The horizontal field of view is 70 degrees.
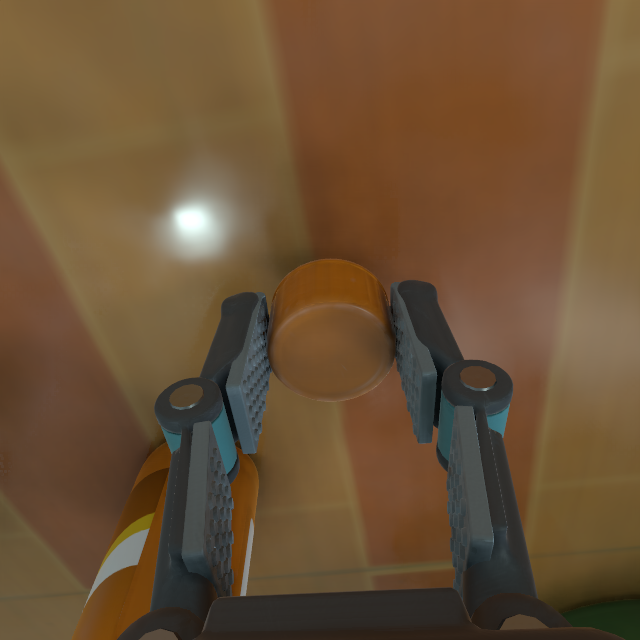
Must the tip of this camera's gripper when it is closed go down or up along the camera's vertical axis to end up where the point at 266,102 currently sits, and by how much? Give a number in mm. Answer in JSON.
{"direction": "up", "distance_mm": 75}

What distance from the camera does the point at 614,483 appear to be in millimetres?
243

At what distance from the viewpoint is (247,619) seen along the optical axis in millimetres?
56

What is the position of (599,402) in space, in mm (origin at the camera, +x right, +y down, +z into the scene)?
(129, 38, 210)

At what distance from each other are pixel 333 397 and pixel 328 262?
0.138 feet

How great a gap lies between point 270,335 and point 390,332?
34 mm

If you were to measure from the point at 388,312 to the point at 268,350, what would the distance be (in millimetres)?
37

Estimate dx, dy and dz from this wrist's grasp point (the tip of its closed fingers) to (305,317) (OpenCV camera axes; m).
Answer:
(-0.007, -0.008, -0.010)

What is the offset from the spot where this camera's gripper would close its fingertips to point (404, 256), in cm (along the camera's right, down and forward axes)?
(2.8, -3.1, 3.3)

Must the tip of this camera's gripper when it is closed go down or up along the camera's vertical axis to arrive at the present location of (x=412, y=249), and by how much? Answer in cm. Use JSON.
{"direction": "up", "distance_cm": 3.3}

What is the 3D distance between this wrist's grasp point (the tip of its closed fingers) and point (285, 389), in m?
0.076

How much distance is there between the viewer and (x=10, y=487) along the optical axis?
0.245m

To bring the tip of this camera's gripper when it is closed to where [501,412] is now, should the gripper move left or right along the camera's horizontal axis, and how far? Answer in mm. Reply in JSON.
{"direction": "right", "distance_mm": 35}

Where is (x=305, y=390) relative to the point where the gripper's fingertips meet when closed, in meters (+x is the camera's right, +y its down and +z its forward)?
(-0.008, 0.014, 0.005)

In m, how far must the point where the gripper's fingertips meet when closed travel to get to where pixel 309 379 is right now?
0.013

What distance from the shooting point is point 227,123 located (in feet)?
0.472

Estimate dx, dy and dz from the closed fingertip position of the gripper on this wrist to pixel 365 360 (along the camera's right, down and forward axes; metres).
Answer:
(0.010, 0.004, -0.002)

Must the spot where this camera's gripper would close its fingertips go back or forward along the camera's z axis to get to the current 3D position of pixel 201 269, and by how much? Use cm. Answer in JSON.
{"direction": "forward", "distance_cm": 3.6}

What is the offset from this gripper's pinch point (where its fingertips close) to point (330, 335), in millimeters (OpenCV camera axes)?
(0, -3, -7)

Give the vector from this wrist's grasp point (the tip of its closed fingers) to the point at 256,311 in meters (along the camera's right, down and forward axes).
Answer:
(-0.022, -0.010, -0.004)
